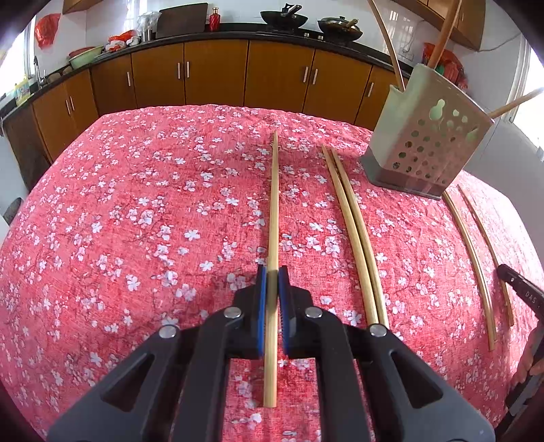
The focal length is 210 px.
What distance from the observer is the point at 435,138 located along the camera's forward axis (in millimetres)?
155

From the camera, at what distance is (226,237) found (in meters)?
0.146

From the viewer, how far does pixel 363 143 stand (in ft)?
0.898

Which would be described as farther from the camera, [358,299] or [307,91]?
[307,91]

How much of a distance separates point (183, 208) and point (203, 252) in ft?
0.147

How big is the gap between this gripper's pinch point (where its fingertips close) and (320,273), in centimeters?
3.5

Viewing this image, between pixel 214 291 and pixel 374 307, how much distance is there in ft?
0.346

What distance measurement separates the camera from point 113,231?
13.4 centimetres

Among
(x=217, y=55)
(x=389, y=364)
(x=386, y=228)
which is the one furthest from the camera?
(x=217, y=55)

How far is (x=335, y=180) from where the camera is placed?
0.656 feet

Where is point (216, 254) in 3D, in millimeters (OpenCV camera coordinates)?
(-37, 22, 137)

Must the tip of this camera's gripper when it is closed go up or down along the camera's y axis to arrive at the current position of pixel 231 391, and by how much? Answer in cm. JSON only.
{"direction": "down", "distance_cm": 5.7}

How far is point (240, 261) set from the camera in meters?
0.136

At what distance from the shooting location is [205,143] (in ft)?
0.722

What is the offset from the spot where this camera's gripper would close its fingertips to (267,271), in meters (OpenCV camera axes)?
(-0.002, -0.004, -0.001)

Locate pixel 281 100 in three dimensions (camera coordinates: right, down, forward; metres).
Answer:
(0.065, -0.767, 1.160)

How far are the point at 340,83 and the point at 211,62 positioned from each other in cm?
79.7

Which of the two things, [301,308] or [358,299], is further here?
[358,299]

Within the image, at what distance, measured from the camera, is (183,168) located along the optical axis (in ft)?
0.619

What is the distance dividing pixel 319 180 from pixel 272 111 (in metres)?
0.169

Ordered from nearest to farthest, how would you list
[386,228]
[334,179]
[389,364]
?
[389,364] → [386,228] → [334,179]

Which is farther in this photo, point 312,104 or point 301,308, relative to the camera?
point 312,104

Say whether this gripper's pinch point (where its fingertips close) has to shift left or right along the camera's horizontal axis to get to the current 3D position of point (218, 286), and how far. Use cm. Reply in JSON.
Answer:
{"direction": "left", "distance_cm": 3.3}

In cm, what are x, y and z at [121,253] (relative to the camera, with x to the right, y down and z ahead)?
(-11.0, 2.3, 12.4)

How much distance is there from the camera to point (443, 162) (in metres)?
0.176

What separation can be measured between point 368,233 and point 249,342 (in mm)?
141

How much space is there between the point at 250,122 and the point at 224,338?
0.267m
